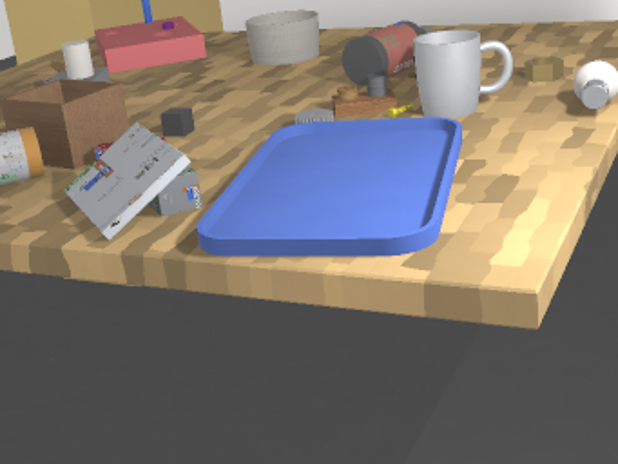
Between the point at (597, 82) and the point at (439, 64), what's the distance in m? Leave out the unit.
0.158

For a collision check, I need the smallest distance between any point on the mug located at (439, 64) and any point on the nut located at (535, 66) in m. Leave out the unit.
0.093

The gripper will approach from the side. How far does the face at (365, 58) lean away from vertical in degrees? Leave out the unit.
0

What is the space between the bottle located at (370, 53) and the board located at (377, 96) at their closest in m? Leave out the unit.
0.064

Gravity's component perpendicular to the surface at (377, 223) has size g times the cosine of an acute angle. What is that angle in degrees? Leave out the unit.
0

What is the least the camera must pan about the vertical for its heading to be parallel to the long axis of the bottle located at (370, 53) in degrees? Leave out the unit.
40

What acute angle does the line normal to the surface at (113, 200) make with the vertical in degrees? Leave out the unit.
31

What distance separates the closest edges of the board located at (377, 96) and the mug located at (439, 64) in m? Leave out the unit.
0.029

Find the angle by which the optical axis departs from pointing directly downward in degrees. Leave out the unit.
68

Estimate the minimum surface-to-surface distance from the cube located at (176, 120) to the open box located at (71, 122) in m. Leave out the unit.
0.038

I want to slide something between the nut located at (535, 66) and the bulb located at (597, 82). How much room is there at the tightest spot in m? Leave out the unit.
0.091

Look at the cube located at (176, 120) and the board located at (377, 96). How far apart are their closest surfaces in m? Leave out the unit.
0.162

